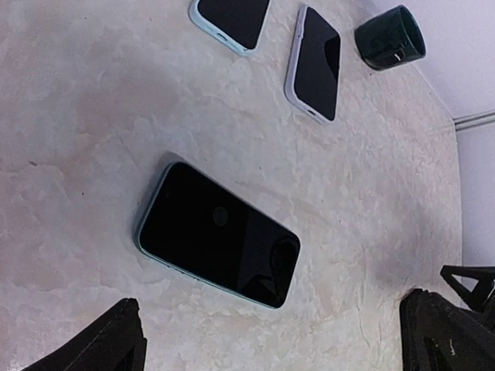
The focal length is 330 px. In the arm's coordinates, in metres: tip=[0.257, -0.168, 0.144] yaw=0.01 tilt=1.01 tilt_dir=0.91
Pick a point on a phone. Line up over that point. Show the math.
Phone: pixel (231, 2)
Going straight down, the gripper lands at: (128, 277)
Offset right in the picture ≈ 0.065 m
Offset up in the picture ≈ 0.244 m
Picture right, in the arm's axes = (cos(yaw), sin(yaw)) = (cos(0.01), sin(0.01)) = (1.000, 0.010)
Picture up, in the arm's axes = (-sin(yaw), cos(yaw)) = (-0.010, 1.000)
Move = offset right × picture right + offset up × picture up = 0.065 × (1.000, 0.010) + 0.244 × (-0.010, 1.000) = (0.063, 0.245) m
Target = tip + move = (0.257, -0.168) + (0.063, 0.245) = (0.320, 0.077) m
Length of the move = √(0.063² + 0.245²) = 0.253 m
Lined up already (within 0.02 m)? 0.253 ≥ 0.02, so no
